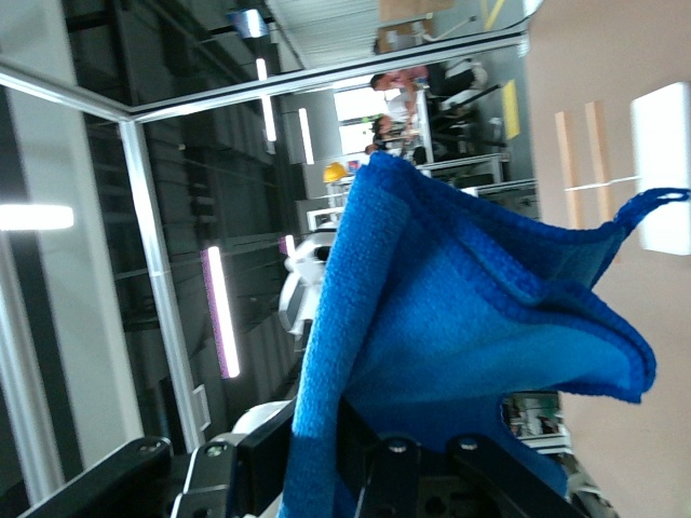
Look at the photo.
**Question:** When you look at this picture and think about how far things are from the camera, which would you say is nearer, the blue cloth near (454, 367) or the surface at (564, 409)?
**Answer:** The blue cloth near (454, 367)

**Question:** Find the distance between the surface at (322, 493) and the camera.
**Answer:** 10.9 centimetres

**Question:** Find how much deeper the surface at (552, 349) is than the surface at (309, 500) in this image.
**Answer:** 2.1 centimetres

